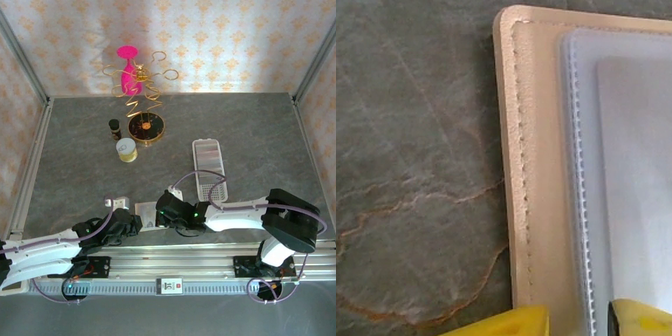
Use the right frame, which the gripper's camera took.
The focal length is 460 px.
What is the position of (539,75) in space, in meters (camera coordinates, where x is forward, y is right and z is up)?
(0.095, 0.007, 0.019)

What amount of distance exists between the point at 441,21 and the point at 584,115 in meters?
0.035

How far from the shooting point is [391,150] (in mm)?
91

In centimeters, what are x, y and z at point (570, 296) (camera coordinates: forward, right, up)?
(9.5, 1.4, -2.7)

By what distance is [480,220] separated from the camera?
97 millimetres

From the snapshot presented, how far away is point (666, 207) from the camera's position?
0.101 m

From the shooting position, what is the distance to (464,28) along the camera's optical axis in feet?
0.321

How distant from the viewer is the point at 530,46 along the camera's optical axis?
9.5 cm

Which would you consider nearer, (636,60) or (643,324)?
(643,324)

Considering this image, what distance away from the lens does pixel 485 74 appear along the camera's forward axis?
0.325 feet

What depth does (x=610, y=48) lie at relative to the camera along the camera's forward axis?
0.099m

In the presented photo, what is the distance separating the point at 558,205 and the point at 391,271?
0.034 meters

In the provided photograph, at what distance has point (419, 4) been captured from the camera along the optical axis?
3.73 inches

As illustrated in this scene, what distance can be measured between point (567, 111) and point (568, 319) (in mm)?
43

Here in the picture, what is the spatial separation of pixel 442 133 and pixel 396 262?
0.086ft

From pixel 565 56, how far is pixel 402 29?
3.3cm

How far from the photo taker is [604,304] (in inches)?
3.77

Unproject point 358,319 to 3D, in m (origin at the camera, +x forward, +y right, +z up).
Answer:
(0.087, -0.026, -0.027)

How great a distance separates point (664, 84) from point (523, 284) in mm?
55
